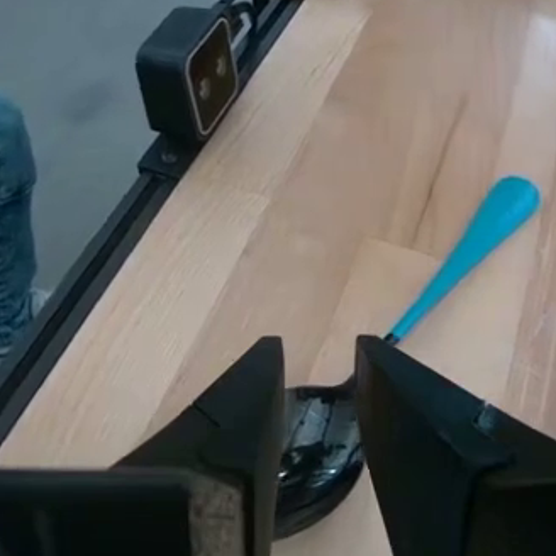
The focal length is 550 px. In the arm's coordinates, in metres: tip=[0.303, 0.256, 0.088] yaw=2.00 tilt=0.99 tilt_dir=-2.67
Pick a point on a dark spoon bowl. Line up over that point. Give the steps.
Dark spoon bowl: pixel (311, 446)
Going straight down, the gripper lands at: (313, 459)
Error right in the picture ≈ 0.000 m
Error up in the picture ≈ 0.004 m
Picture right, in the arm's axes = (cos(yaw), sin(yaw)) = (cos(2.00), sin(2.00)) = (-0.416, 0.909)
Picture up, in the arm's axes = (-sin(yaw), cos(yaw)) = (-0.909, -0.416)
Move = error right × picture right + error up × picture up = 0.000 × (-0.416, 0.909) + 0.004 × (-0.909, -0.416) = (-0.004, -0.002) m
Goal = tip + move = (0.303, 0.256) + (-0.004, -0.002) = (0.299, 0.254) m
Length of the move = √((-0.004)² + (-0.002)²) = 0.004 m
Already lined up (within 0.02 m)? 0.004 < 0.02, so yes
